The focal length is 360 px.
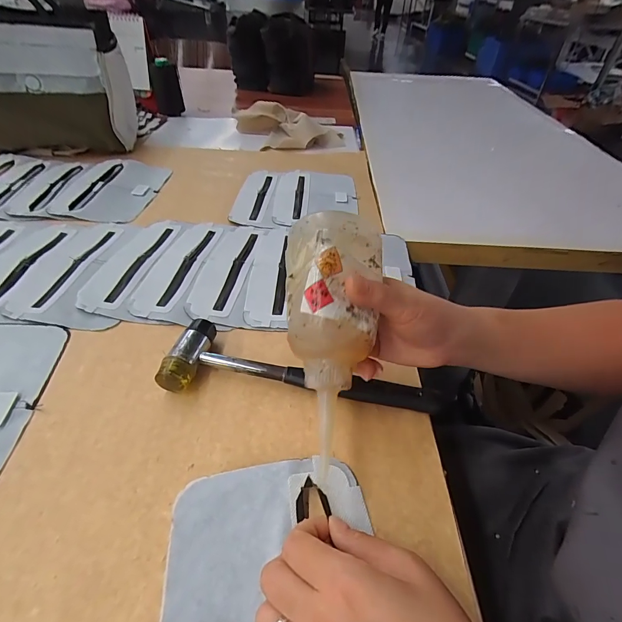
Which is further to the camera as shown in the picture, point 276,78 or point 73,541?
point 276,78

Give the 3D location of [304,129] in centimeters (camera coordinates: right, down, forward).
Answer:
(-1.3, -38.3, 75.1)

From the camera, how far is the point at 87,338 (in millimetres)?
351

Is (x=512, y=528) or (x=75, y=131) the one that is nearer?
(x=512, y=528)

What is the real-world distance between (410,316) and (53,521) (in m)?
0.28

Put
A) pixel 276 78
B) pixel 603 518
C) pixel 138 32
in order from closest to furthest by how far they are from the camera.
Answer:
pixel 603 518 < pixel 138 32 < pixel 276 78

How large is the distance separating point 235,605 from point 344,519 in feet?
0.26

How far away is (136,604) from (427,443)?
0.710 feet

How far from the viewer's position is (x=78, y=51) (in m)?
0.55

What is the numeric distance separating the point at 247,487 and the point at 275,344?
138 mm

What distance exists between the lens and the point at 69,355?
33.6 centimetres

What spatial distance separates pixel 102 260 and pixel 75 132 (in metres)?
0.35

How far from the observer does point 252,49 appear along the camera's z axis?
97.5 centimetres

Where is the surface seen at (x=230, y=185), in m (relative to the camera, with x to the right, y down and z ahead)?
(-0.136, -0.212, 0.602)

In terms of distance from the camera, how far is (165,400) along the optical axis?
0.31 meters

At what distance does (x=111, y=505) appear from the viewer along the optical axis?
0.806 feet

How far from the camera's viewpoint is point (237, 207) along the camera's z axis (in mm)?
539

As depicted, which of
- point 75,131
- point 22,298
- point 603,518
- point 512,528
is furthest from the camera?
point 75,131

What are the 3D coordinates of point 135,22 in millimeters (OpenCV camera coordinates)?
(-365, -600, 741)

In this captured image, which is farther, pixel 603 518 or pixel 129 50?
pixel 129 50

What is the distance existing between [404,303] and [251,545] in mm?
184

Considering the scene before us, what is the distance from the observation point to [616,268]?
500mm

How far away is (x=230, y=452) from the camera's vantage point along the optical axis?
275 millimetres
